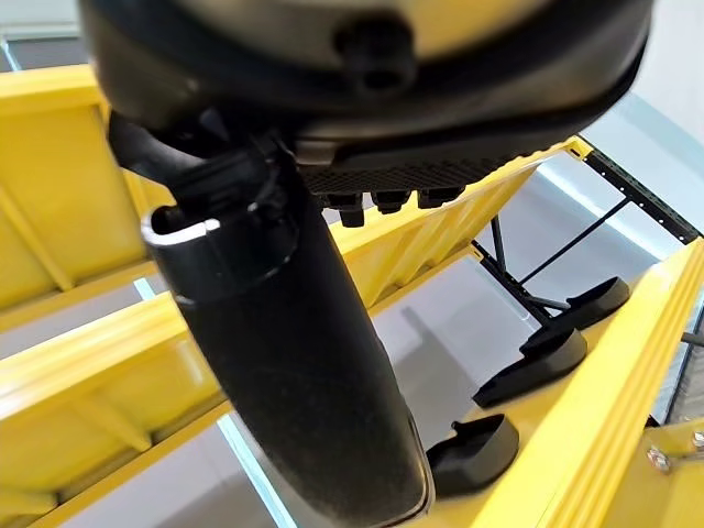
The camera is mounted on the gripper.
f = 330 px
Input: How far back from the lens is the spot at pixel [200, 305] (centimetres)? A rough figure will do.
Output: 6 centimetres
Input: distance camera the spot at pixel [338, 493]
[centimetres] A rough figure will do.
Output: 8 centimetres
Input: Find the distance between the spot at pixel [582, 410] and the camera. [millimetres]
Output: 453 millimetres
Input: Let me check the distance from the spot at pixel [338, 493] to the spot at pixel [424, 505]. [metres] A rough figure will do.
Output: 0.03 metres
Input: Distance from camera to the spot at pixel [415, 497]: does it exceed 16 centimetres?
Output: no
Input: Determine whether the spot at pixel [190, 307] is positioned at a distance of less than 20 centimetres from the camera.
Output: yes
